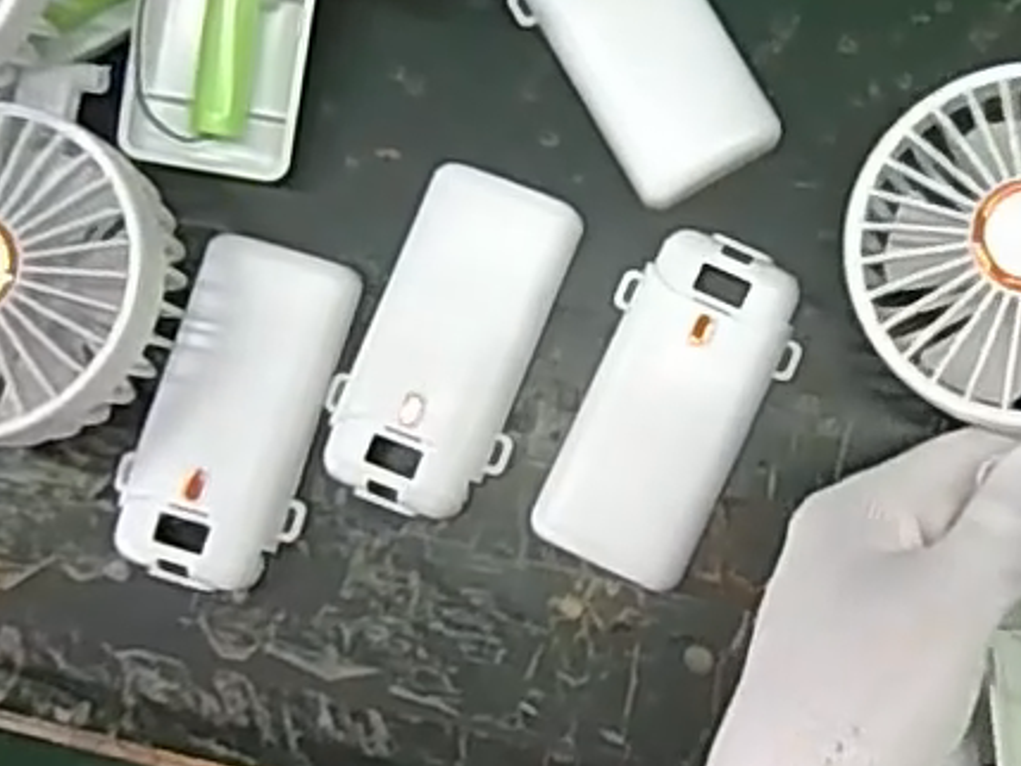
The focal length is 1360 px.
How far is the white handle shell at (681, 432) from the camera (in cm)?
36.8
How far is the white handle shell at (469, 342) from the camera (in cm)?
37.2
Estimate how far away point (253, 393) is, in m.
0.367
